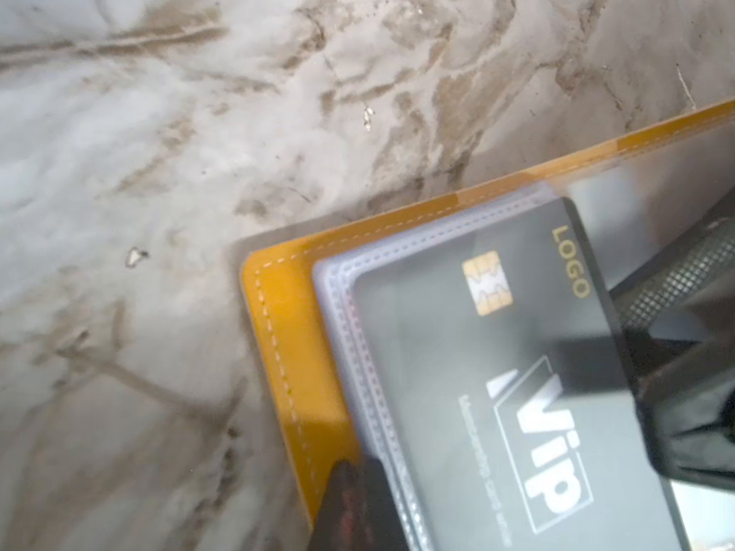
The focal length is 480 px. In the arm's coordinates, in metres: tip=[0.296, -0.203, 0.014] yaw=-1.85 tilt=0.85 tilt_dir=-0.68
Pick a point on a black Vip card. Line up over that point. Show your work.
Black Vip card: at (480, 419)
Where the gripper would land: (336, 490)
Error right in the picture ≈ 0.024 m
Error up in the picture ≈ 0.013 m
Picture right, in the arm's axes = (cos(yaw), sin(yaw)) = (cos(-1.85), sin(-1.85)) = (-0.276, -0.961)
Picture up, in the arm's axes = (-sin(yaw), cos(yaw)) = (0.961, -0.276)
Move = error right × picture right + error up × picture up = 0.024 × (-0.276, -0.961) + 0.013 × (0.961, -0.276) = (0.006, -0.027) m
New position = tip + move = (0.296, -0.203) + (0.006, -0.027) = (0.302, -0.230) m
Length of the move = √(0.006² + (-0.027)²) = 0.028 m
Lined up before the move (within 0.02 m)? 0.028 ≥ 0.02, so no
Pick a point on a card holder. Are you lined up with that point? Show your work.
Card holder: at (287, 332)
Where the gripper would land: (336, 490)
Error right in the picture ≈ -0.014 m
Error up in the picture ≈ 0.029 m
Picture right, in the arm's axes = (cos(yaw), sin(yaw)) = (cos(-1.85), sin(-1.85)) = (-0.276, -0.961)
Picture up, in the arm's axes = (-sin(yaw), cos(yaw)) = (0.961, -0.276)
Move = error right × picture right + error up × picture up = -0.014 × (-0.276, -0.961) + 0.029 × (0.961, -0.276) = (0.032, 0.005) m
New position = tip + move = (0.296, -0.203) + (0.032, 0.005) = (0.328, -0.198) m
Length of the move = √(0.032² + 0.005²) = 0.032 m
Lined up (within 0.02 m)? 0.032 ≥ 0.02, so no
